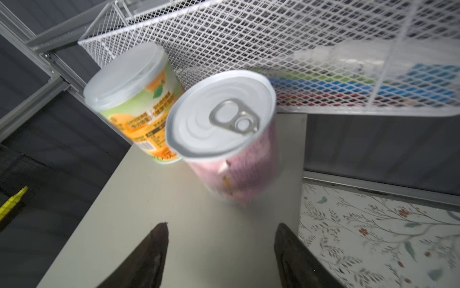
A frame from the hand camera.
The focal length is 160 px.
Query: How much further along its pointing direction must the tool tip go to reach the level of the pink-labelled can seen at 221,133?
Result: 23mm more.
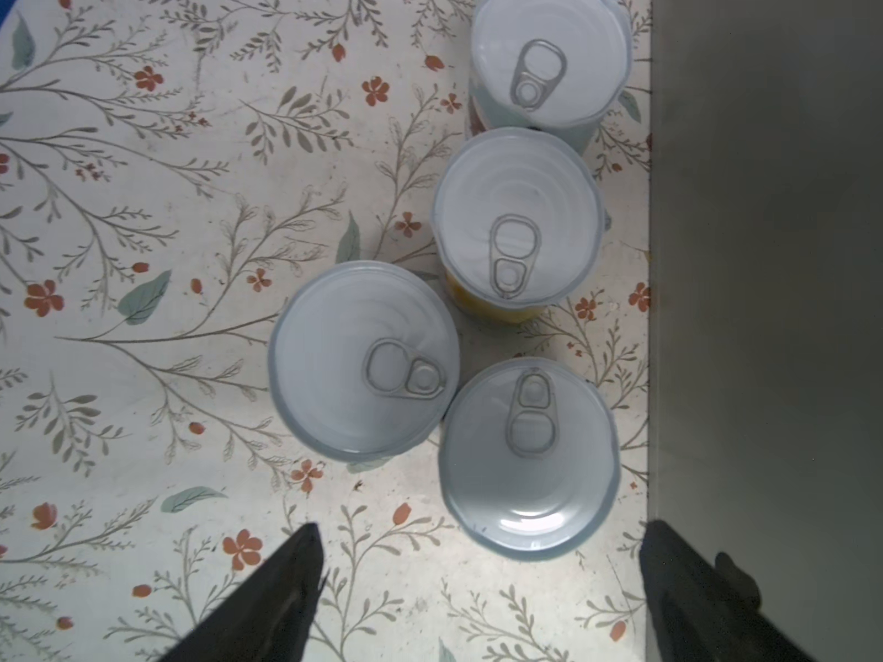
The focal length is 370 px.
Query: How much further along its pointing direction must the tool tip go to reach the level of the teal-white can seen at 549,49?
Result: 143mm more.
